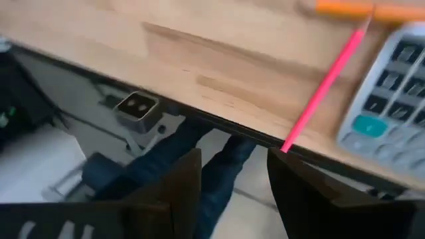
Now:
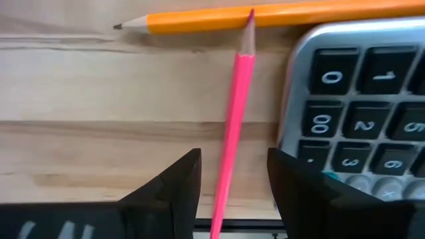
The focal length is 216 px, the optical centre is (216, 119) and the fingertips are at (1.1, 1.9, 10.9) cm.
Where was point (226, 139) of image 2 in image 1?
[322, 84]
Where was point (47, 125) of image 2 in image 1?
[225, 46]
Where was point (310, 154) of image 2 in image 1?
[376, 100]
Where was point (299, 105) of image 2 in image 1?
[378, 70]
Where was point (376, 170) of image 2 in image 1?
[418, 123]
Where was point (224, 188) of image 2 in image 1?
[306, 117]
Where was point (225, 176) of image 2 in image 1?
[311, 106]
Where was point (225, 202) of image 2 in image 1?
[302, 128]
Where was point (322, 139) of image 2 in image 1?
[386, 93]
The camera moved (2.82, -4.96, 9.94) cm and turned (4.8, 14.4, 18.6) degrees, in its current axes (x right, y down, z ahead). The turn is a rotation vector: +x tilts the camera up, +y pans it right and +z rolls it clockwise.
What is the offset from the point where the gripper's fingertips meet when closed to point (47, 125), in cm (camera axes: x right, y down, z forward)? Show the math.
In image 1: (225, 46)
Lens distortion: small
Corrected for the turn = (225, 46) rotated by (-4.8, -14.4, -18.6) degrees = (150, 73)
Shift in x = 150 - 47 = 103 px
Pixels from centre = 150 - 216 = -66 px
Depth = (focal length × move right - pixels from centre × move ahead) / shift = (216 × 2.82 - (-66) × 9.94) / 103 = (609.12 - (-656.04)) / 103 = 1265.16 / 103 = 12.3 cm
Right of the camera ≈ -9.8 cm
Down from the camera ≈ 0.3 cm
Offset = (right, down, depth) - fingertips = (-9.8, 0.3, 12.3) - (1.1, 1.9, 10.9) = (-10.9, -1.6, 1.4) cm
Would closing now pinch that exact spot? no
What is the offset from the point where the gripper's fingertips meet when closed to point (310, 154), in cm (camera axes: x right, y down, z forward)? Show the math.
In image 1: (376, 100)
Lens distortion: small
Corrected for the turn = (376, 100) rotated by (-4.8, -14.4, -18.6) degrees = (294, 84)
Shift in y = 84 - 154 = -70 px
Pixels from centre = 84 - 119 = -35 px
Depth = (focal length × move down - pixels from centre × move ahead) / shift = (216 × (-4.96) - (-35) × 9.94) / (-70) = (-1071.36 - (-347.9)) / (-70) = -723.46 / (-70) = 10.3 cm
Right of the camera = (x - centre x) × depth / focal length = (310 - 216) × 10.3 / 216 = 4.5 cm
Down from the camera = (y - centre y) × depth / focal length = (154 - 119) × 10.3 / 216 = 1.7 cm
Offset = (right, down, depth) - fingertips = (4.5, 1.7, 10.3) - (1.1, 1.9, 10.9) = (3.4, -0.2, -0.6) cm
Would closing now pinch that exact spot? maybe
